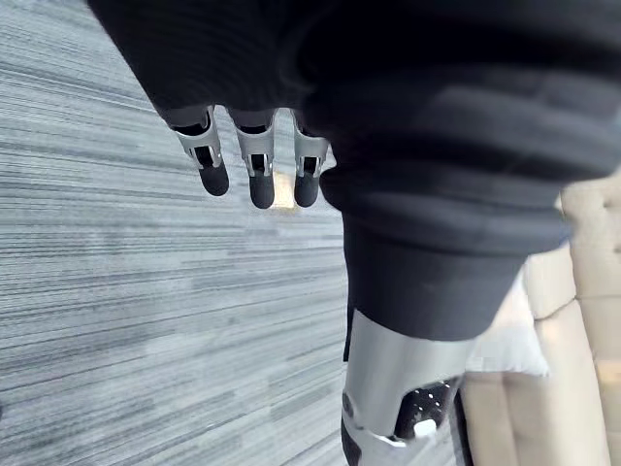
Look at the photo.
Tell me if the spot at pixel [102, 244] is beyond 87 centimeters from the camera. no
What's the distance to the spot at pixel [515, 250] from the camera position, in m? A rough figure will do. 0.06 meters
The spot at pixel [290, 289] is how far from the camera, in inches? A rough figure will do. 30 inches
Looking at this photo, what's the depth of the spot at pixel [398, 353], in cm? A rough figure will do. 7 centimeters
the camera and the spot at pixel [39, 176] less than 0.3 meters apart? no
